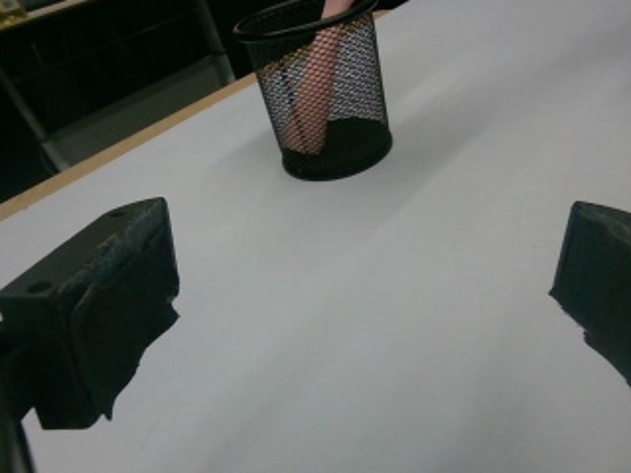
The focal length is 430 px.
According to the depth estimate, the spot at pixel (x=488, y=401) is 5.9 inches from the camera.
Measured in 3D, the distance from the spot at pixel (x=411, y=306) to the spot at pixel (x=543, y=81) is 9.9 inches.
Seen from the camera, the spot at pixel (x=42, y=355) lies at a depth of 2.7 inches.
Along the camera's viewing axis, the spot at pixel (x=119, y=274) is 3.1 inches out.
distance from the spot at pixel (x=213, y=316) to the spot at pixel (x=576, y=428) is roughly 6.4 inches
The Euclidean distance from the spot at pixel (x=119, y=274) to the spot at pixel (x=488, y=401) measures 5.2 inches.
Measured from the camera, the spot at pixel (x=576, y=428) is 5.3 inches away.
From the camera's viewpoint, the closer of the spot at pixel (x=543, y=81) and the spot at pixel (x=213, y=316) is the spot at pixel (x=213, y=316).
